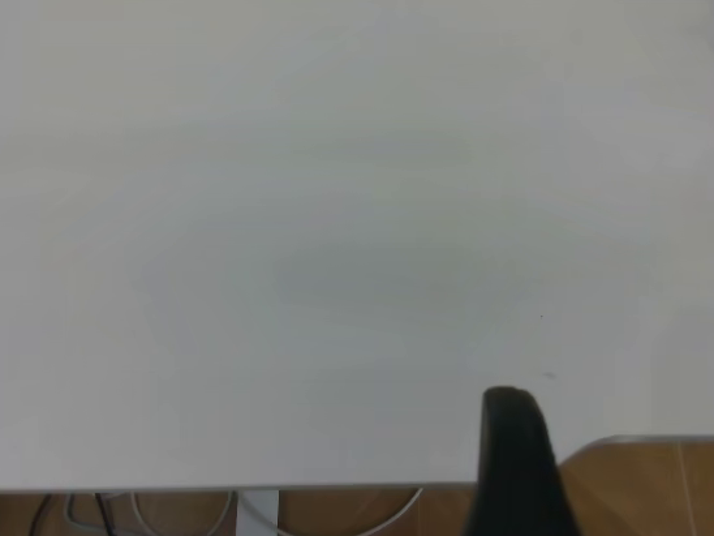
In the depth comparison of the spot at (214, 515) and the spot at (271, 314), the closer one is the spot at (271, 314).
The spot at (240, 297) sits 20 inches from the camera.
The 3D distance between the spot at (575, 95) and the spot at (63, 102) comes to 14 inches.
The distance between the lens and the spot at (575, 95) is 22 inches.
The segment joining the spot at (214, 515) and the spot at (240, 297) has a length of 32 inches.
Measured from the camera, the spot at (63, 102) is 22 inches away.
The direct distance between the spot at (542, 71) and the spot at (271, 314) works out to 10 inches.
